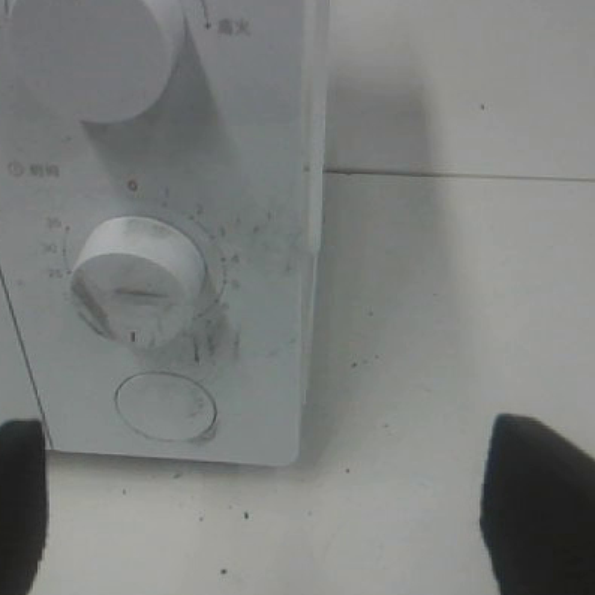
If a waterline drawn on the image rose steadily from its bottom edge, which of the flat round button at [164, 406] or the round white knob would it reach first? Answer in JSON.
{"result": "the flat round button"}
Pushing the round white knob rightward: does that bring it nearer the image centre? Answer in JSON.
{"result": "yes"}
